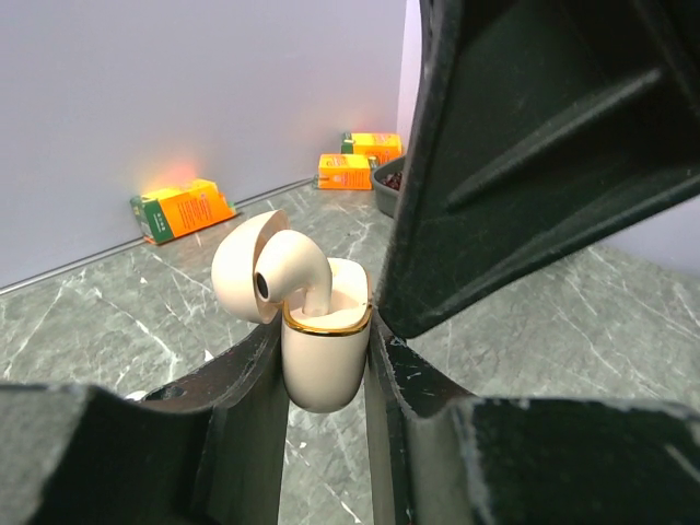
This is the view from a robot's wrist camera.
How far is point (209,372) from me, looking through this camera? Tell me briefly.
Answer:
The camera is 8.9 cm from point (209,372).
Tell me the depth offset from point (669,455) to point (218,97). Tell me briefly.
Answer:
Close to 68.5 cm.
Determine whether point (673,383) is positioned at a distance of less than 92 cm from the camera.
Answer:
yes
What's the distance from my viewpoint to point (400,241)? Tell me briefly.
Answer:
Around 9.9 cm.
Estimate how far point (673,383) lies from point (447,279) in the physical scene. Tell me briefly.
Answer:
Just about 51.7 cm.
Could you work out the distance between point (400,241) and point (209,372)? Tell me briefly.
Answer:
Somewhere around 5.1 cm.
